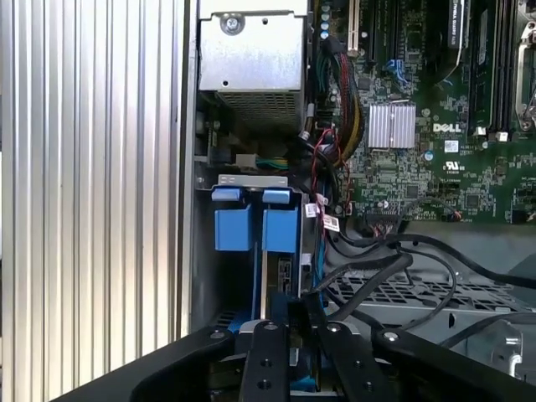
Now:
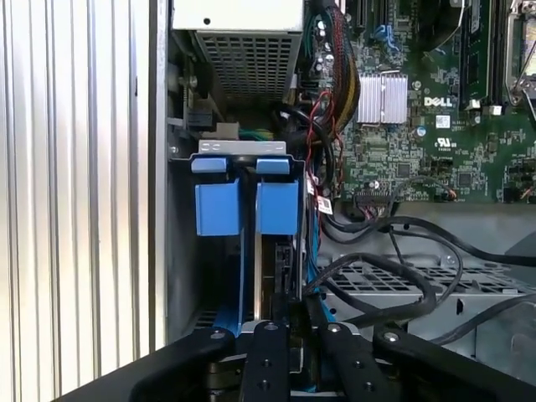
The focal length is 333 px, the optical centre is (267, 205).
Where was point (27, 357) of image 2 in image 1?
[83, 341]
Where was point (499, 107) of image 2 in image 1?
[505, 134]
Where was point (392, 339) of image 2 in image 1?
on the gripper
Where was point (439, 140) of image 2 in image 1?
[447, 163]
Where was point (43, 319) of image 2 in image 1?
[96, 310]
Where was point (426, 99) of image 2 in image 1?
[435, 125]
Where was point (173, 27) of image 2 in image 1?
[200, 88]
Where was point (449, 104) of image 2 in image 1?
[458, 129]
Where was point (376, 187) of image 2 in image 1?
[385, 206]
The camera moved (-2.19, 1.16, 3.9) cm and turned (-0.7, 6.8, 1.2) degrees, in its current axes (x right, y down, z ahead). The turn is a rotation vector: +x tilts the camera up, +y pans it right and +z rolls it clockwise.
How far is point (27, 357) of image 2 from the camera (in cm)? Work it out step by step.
In image 1: (83, 341)
Lens distortion: small
Without the rotation = (83, 341) rotated by (0.7, -6.8, -1.2) degrees = (32, 351)
Disparity in y = 351 - 357 = -6 px, too small to triangulate
Estimated depth: about 31.9 cm
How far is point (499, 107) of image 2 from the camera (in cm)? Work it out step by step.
In image 1: (505, 134)
Lens distortion: small
Without the rotation = (505, 134) rotated by (0.7, -6.8, -1.2) degrees = (449, 131)
Disparity in x = 449 - 499 = -50 px
Pixels from centre = 449 - 267 = 182 px
Depth = (focal length * move right - pixels from centre * move ahead) / disparity = (333 * (-2.19) - 182 * 3.9) / (-50) = (-729.27 - 709.8) / (-50) = -1439.07 / (-50) = 28.8 cm
